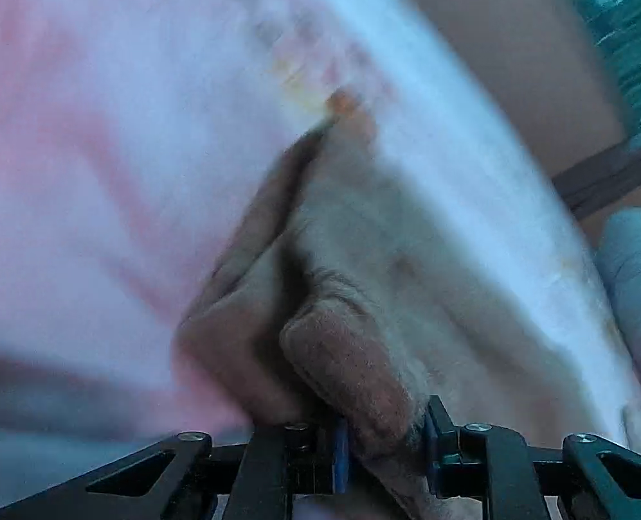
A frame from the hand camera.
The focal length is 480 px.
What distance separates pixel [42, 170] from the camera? About 11.0 centimetres
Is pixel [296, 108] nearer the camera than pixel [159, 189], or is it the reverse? Pixel [159, 189]
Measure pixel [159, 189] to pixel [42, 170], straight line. About 4.2 centimetres
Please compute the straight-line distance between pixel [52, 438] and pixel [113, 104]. About 10.5 centimetres
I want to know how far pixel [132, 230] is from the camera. About 12.9 centimetres
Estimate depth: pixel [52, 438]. About 8.8 centimetres
